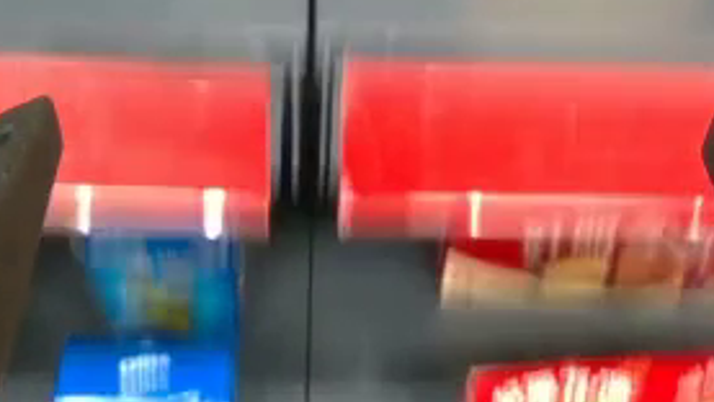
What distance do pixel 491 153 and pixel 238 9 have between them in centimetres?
7.9

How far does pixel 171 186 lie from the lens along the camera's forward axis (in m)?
0.230

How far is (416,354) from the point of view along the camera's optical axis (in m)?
0.560

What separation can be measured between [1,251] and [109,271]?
360mm

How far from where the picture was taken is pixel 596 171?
9.10 inches

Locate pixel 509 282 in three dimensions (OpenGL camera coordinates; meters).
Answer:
(0.101, -0.054, -0.573)

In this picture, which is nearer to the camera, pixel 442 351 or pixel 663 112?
pixel 663 112

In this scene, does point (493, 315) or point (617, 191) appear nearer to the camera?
point (617, 191)

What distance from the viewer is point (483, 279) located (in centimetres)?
57.1

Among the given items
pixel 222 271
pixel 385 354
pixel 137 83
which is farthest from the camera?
pixel 385 354

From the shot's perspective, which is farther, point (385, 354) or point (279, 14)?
point (385, 354)

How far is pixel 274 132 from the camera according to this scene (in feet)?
0.736

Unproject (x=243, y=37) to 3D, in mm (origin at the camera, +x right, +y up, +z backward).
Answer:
(-30, 43, -219)

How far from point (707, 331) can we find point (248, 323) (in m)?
0.304

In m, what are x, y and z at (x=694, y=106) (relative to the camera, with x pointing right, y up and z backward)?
(0.089, 0.025, -0.224)

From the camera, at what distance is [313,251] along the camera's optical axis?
595mm

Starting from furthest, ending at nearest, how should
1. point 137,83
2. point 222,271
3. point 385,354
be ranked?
point 385,354, point 222,271, point 137,83

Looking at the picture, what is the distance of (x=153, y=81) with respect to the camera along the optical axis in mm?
216

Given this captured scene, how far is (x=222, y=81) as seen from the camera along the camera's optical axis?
0.217m

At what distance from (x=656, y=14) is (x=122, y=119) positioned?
14.6 cm

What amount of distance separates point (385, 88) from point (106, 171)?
0.079 meters

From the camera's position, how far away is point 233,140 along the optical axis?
0.735 feet
